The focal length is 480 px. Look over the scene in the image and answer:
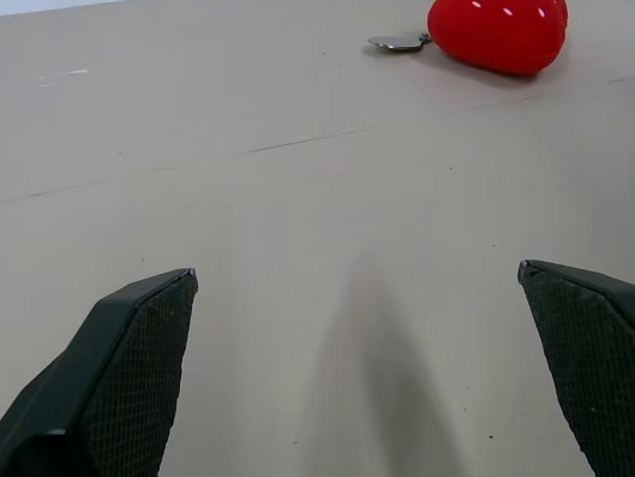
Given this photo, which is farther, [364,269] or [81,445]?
[364,269]

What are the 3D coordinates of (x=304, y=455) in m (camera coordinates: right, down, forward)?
(-0.003, 0.055, 0.118)

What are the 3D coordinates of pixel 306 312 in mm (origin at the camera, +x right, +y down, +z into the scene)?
(-3, 25, 156)

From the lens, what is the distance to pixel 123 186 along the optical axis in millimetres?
220

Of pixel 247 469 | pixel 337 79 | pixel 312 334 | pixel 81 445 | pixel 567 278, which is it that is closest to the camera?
pixel 81 445

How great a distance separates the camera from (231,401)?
129 millimetres

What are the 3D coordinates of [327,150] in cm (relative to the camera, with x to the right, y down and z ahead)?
(0.5, -4.4, 23.9)

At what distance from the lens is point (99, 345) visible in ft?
0.21

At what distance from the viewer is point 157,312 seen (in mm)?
80

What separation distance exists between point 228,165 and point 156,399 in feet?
0.56

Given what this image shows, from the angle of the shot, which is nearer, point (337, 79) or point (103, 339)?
point (103, 339)

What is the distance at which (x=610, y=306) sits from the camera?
0.07 metres

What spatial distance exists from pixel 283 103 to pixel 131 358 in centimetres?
23.8

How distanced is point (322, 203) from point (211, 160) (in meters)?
0.07

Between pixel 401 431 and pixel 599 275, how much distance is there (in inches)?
2.60

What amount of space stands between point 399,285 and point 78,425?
0.12m

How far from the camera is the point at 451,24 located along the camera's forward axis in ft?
0.98

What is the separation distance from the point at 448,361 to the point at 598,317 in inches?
2.78

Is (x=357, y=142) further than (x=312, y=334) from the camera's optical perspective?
Yes

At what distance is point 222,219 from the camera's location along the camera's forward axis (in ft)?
0.65

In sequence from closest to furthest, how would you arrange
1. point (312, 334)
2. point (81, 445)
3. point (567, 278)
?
point (81, 445), point (567, 278), point (312, 334)

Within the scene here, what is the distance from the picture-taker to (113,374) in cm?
6.3

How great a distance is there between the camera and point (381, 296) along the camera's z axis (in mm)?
161
